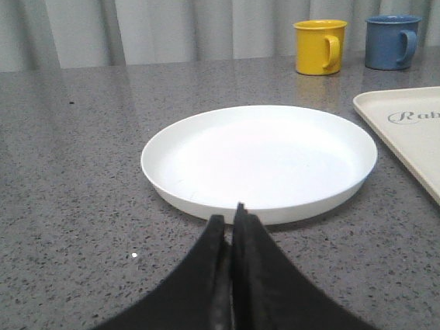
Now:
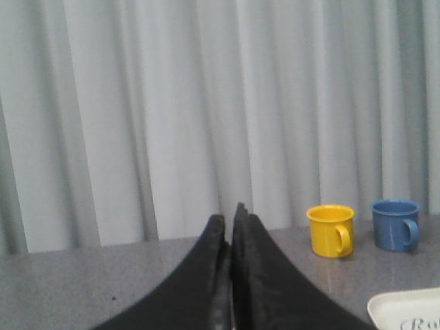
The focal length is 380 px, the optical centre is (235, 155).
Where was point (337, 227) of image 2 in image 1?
[326, 36]
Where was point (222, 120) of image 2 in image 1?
out of view
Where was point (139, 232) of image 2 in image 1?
[103, 55]
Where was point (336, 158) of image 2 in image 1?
out of view
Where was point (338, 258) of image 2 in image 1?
[323, 75]
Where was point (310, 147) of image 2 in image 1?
out of view
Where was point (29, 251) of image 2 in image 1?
out of view
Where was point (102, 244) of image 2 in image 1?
[63, 66]
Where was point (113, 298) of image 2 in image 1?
[72, 104]
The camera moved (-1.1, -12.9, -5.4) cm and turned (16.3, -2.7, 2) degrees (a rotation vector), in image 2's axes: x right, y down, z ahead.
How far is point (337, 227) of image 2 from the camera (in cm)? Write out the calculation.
Match in image 1: (326, 36)
Lens distortion: small
Without the rotation = (326, 36) rotated by (-16.3, 2.7, -2) degrees = (338, 144)
Disparity in y = 144 − 227 = -83 px
Pixels from centre = 144 − 155 = -11 px
Depth = (focal length × move down − pixels from centre × move ahead) ÷ disparity = (380 × (-12.9) − (-11) × (-5.4)) ÷ (-83) = (-4902 − 59.4) ÷ (-83) = -4961.4 ÷ (-83) = 59.8 cm
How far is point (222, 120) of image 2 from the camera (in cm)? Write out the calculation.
Match in image 1: out of view, so can't triangulate
Depth by eye ≈ 75.1 cm
